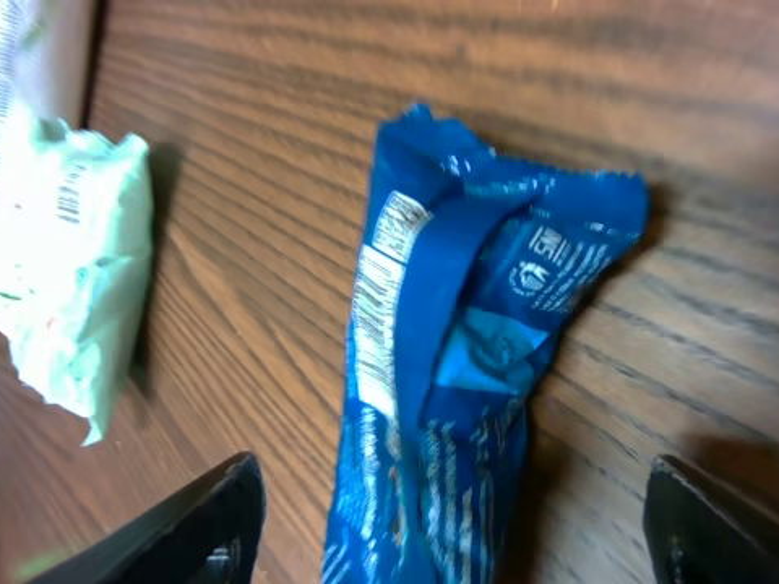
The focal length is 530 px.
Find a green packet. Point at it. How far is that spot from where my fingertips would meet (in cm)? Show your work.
Where the fingertips would meet: at (450, 483), depth ~ 9.5 cm
Green packet: at (75, 218), depth ~ 19.8 cm
Ahead = object depth - fingertip depth = 19.8 - 9.5 = 10.3 cm
Right of the fingertips ~ -14.2 cm
Down from the fingertips ~ -6.2 cm
Straight-line distance = sqrt(ahead**2 + right**2 + down**2) = sqrt(10.3**2 + (-14.2)**2 + (-6.2)**2) = 18.6 cm
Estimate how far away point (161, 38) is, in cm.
21.4
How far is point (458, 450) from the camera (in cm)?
10.4
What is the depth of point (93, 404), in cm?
21.4
